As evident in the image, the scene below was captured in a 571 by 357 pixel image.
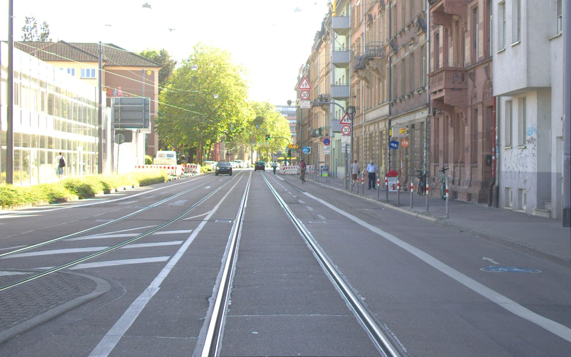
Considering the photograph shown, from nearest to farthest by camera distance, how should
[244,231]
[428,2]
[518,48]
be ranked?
[244,231], [518,48], [428,2]

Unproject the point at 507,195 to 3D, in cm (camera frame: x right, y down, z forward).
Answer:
(710, 63, 3228)

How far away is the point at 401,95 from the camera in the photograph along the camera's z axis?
57778mm

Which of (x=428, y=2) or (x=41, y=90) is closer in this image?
(x=428, y=2)

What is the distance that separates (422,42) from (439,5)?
183 inches

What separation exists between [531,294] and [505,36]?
19300 millimetres

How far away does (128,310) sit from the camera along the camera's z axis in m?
10.0

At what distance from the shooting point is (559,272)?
1457cm

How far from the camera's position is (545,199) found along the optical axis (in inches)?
1105

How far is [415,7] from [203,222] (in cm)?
3209

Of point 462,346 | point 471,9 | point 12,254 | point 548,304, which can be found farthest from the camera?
point 471,9

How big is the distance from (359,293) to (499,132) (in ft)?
79.7

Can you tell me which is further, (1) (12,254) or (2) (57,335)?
(1) (12,254)

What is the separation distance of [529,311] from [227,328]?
3364 mm

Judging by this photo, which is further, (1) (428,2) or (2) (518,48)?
(1) (428,2)

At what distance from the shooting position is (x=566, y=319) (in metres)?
10.2

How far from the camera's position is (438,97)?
4510 cm

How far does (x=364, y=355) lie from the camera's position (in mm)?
7905

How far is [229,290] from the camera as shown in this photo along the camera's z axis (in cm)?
1166

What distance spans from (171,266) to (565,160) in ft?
49.4

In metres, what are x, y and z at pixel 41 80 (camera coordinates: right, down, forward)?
(-13.12, -5.10, 55.21)

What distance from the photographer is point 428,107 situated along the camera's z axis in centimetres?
4799

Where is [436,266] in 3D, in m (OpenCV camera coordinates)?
(2.23, 1.33, 14.85)
